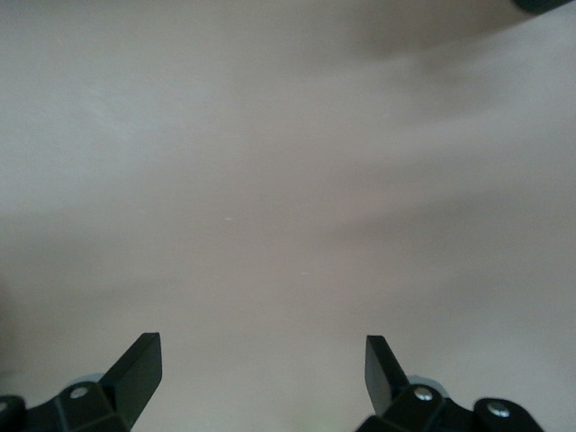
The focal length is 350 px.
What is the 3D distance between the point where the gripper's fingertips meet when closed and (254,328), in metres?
0.45

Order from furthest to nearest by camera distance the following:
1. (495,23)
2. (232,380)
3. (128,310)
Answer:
(232,380), (128,310), (495,23)

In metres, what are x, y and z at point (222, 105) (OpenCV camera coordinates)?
(-0.097, -0.161, 0.501)

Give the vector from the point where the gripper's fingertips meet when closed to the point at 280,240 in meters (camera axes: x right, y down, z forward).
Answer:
(-0.005, -0.023, 0.391)

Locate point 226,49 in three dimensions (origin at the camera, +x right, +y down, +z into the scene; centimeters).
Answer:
(-8.9, -23.4, 48.2)

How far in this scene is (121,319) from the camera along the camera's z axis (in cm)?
58.1

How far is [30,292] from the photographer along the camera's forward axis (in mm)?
564

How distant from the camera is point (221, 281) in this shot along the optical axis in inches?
22.40

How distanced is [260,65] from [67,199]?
1.164 feet

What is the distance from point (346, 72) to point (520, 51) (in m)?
0.25

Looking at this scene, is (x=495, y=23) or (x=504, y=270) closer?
(x=495, y=23)

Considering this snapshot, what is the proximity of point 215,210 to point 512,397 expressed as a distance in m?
0.65

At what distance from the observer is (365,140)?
0.52 metres

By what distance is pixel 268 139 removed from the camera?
0.52 m

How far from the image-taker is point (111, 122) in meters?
0.50

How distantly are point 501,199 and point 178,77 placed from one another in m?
0.53

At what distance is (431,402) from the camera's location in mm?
100

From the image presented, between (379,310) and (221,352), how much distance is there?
0.921 ft

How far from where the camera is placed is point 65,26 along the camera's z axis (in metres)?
0.47

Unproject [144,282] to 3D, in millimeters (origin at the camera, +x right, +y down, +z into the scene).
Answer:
(-238, 106, 565)

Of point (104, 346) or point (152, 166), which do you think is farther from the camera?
point (104, 346)

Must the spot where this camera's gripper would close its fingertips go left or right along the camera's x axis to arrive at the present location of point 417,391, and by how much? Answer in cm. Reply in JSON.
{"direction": "right", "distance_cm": 5.0}

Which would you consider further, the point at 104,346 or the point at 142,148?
the point at 104,346

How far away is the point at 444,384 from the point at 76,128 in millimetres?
749

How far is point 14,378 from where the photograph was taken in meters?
0.60

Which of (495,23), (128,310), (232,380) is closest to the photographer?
(495,23)

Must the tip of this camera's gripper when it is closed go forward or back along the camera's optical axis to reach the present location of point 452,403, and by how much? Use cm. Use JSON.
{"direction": "back", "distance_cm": 5.7}
